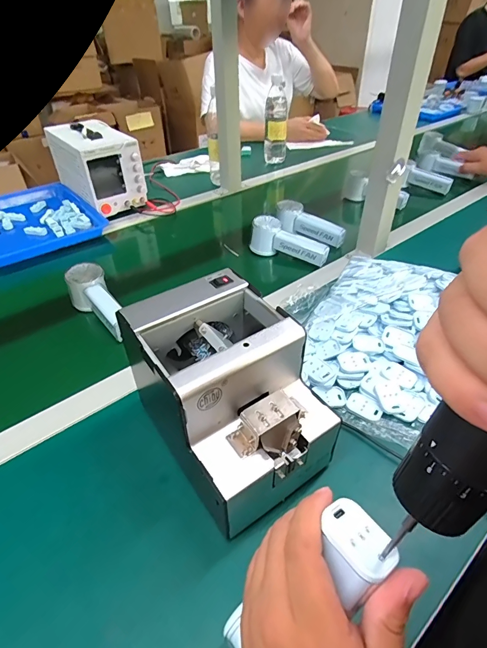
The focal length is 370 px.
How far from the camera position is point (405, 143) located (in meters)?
0.584

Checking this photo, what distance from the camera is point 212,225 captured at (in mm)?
1077

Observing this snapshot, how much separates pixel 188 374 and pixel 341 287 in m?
0.353

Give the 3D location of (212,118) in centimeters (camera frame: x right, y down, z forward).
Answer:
(-8.3, -54.5, 98.5)

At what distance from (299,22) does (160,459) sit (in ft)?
5.577

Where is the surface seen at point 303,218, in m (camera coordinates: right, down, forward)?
(0.122, -0.215, 0.753)

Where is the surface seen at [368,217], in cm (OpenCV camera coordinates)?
(22.6, -19.4, 67.3)

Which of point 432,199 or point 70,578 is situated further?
point 432,199

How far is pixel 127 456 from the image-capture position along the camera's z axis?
1.252 feet

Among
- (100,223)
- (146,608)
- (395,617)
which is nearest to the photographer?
(395,617)

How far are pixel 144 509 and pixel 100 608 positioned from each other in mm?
78

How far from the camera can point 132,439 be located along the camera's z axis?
39.2 centimetres

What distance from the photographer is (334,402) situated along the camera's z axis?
433 mm

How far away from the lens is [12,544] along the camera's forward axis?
0.326 metres

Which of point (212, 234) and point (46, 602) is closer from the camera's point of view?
point (46, 602)

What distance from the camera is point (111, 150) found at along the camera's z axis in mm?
806

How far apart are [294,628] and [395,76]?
62.5cm

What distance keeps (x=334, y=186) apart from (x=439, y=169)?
31.4 centimetres

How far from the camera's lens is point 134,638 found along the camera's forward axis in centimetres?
27.4

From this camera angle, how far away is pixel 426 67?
51.5 cm

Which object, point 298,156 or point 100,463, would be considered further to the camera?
point 298,156

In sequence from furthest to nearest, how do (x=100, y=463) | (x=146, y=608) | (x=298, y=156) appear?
(x=298, y=156), (x=100, y=463), (x=146, y=608)

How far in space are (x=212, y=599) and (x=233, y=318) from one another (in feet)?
0.787
